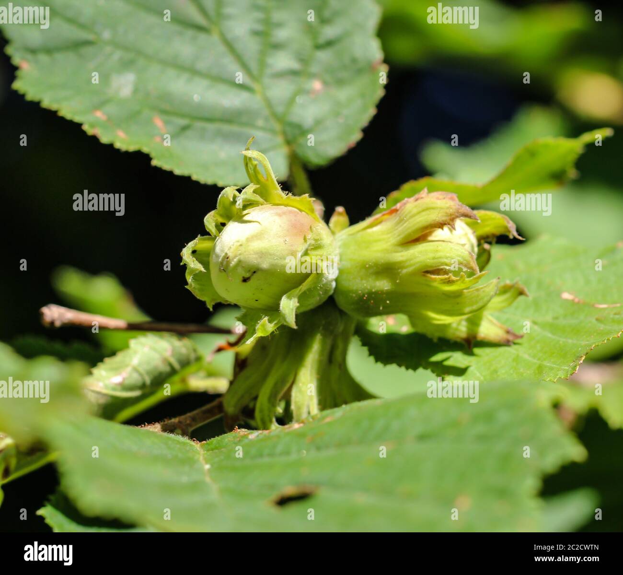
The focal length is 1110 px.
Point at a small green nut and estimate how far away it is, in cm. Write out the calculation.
Location: (271, 256)
Edges: (210, 274), (333, 239)
Size in pixels = √((333 − 210)² + (274 − 239)²) = 128 px
Real size ≈ 1.6 cm
Depth = focal length × real size ÷ size in pixels = 1110 × 1.6 ÷ 128 = 13.9 cm
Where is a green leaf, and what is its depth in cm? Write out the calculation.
Location: (330, 469)
Edges: (64, 480), (584, 454)
Size in pixels = √((584 − 64)² + (480 − 454)²) = 521 px
Real size ≈ 5.5 cm
Depth = focal length × real size ÷ size in pixels = 1110 × 5.5 ÷ 521 = 11.7 cm
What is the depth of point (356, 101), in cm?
18.7
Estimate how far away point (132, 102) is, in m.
0.178
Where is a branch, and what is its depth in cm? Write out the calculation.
Location: (112, 322)
Edges: (41, 315), (230, 332)
Size in pixels = √((230 − 41)² + (332 − 315)²) = 190 px
Real size ≈ 2.8 cm
Depth = focal length × real size ÷ size in pixels = 1110 × 2.8 ÷ 190 = 16.4 cm
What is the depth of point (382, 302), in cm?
15.2
